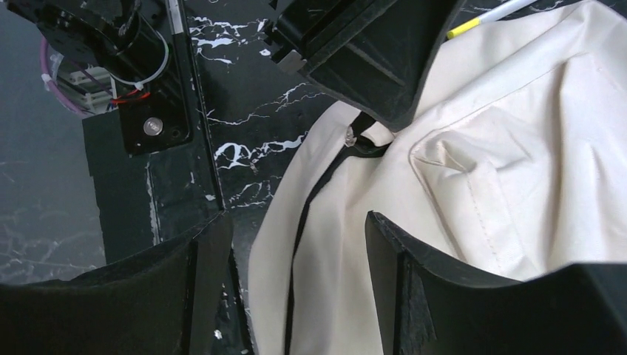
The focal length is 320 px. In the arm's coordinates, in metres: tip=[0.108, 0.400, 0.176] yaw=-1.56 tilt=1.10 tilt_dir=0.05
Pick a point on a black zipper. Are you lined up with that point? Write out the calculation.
Black zipper: at (360, 148)
Going straight down, the gripper lands at: (309, 231)
Offset right in the picture ≈ 0.040 m
Offset up in the picture ≈ 0.065 m
Picture right, in the arm's axes = (cos(yaw), sin(yaw)) = (cos(-1.56), sin(-1.56)) = (0.011, -1.000)
Picture up, in the arm's axes = (-sin(yaw), cos(yaw)) = (1.000, 0.011)
Move = offset right × picture right + offset up × picture up = 0.040 × (0.011, -1.000) + 0.065 × (1.000, 0.011) = (0.065, -0.039) m
Target = tip + move = (0.108, 0.400) + (0.065, -0.039) = (0.173, 0.361) m
Length of the move = √(0.065² + (-0.039)²) = 0.076 m
Lined up (within 0.02 m)? 0.076 ≥ 0.02, so no
